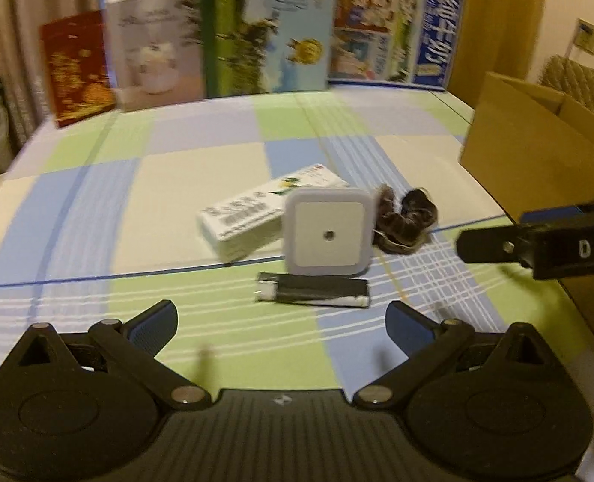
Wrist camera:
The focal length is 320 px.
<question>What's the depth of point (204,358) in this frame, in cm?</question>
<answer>18.6 cm or so.</answer>
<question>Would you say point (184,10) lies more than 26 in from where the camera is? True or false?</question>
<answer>false</answer>
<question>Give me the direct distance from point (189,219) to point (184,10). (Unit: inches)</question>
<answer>That's roughly 12.0 in.</answer>
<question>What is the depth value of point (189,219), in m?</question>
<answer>Roughly 0.269 m.</answer>
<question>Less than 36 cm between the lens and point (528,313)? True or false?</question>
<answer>true</answer>
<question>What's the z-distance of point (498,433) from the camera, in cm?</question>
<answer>Around 4.4 cm.</answer>
